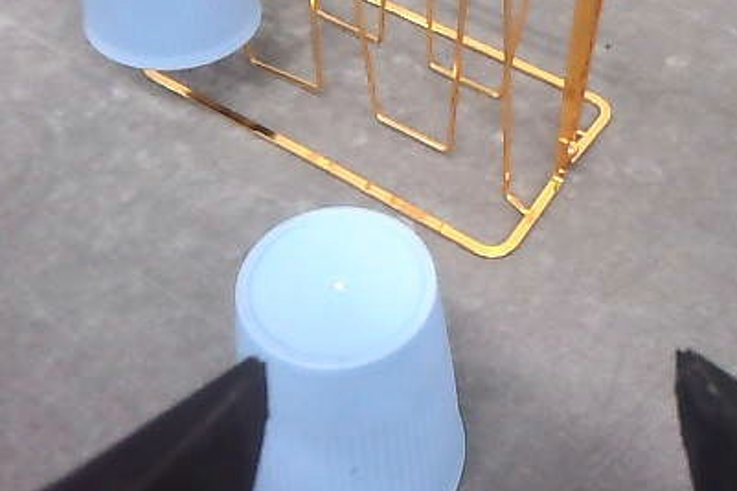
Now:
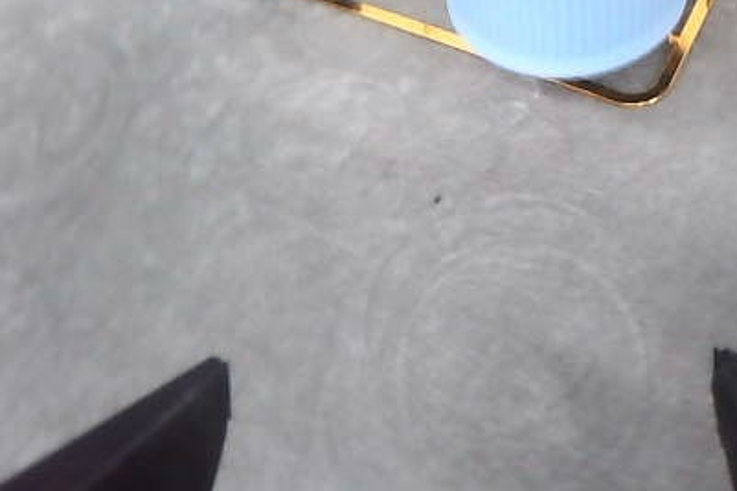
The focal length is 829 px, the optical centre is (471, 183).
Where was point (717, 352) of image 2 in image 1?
[518, 458]
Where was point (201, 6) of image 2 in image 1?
[133, 108]
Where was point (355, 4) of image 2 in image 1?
[271, 133]
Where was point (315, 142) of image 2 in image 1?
[213, 238]
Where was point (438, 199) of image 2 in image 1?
hidden
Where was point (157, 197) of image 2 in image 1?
[57, 261]
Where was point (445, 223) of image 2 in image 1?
hidden
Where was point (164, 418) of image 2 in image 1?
on the gripper
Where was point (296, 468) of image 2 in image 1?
out of view
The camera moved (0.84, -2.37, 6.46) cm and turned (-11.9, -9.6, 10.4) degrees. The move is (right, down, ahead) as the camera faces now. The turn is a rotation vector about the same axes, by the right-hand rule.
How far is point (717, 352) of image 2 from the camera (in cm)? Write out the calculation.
Same point in image 1: (518, 458)
Lens distortion: small
Without the rotation = (518, 458) rotated by (11.9, 9.6, -10.4) degrees = (688, 257)
Disparity in y = 257 - 352 = -95 px
Pixels from centre = 257 - 183 = 74 px
Depth = (focal length × move down - pixels from centre × move ahead) / disparity = (829 × (-2.37) - 74 × 6.46) / (-95) = (-1964.73 - 478.04) / (-95) = -2442.77 / (-95) = 25.7 cm
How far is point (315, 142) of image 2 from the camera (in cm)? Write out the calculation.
Same point in image 1: (213, 238)
Lens distortion: small
Without the rotation = (213, 238) rotated by (11.9, 9.6, -10.4) degrees = (357, 99)
Disparity in y = 99 - 142 = -43 px
Pixels from centre = 99 - 183 = -84 px
Depth = (focal length × move down - pixels from centre × move ahead) / disparity = (829 × (-2.37) - (-84) × 6.46) / (-43) = (-1964.73 - (-542.64)) / (-43) = -1422.09 / (-43) = 33.1 cm
